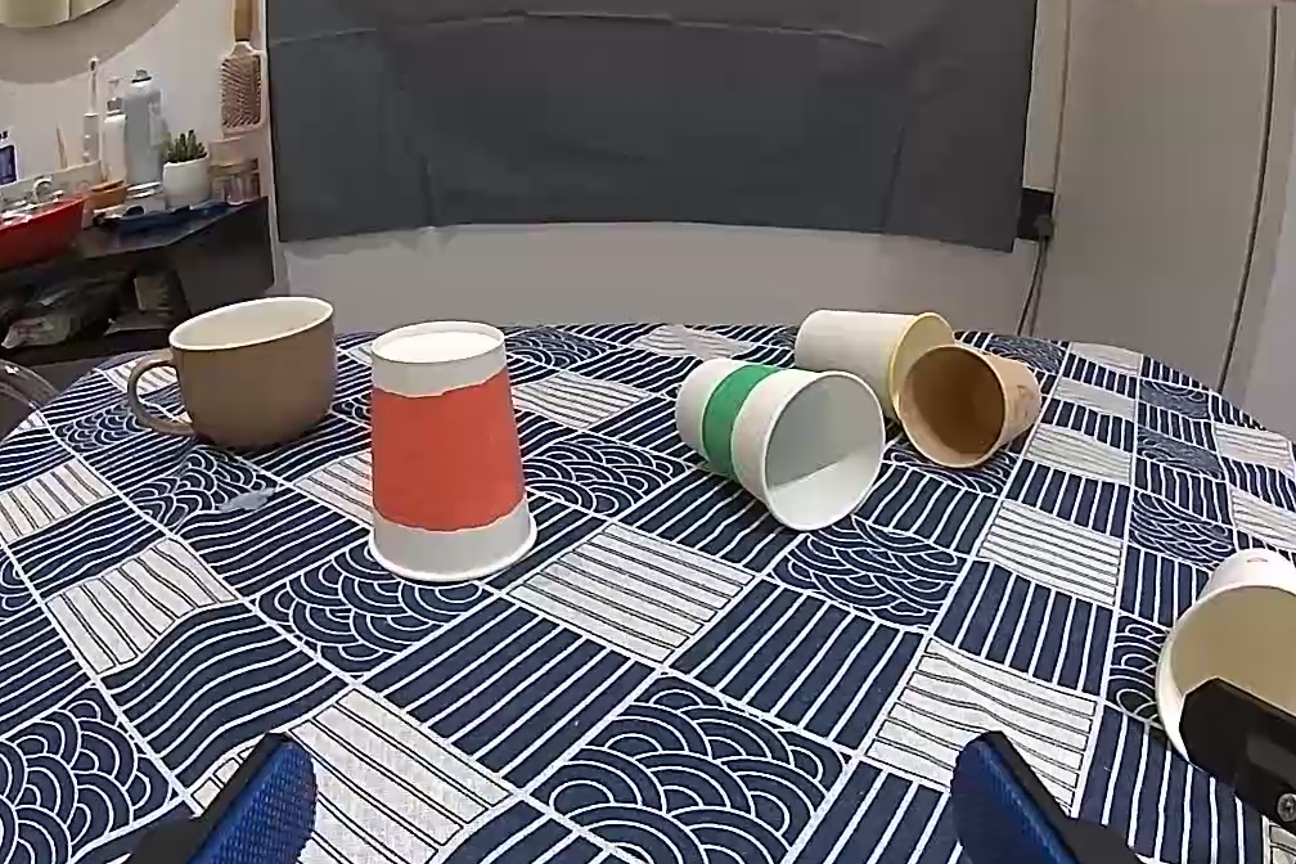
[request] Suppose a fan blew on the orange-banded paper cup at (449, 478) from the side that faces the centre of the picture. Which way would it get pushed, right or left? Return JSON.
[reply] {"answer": "left"}
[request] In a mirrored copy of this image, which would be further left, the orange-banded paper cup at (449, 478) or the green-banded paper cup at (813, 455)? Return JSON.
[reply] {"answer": "the green-banded paper cup"}
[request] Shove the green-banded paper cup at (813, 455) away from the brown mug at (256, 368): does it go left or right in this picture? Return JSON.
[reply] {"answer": "right"}
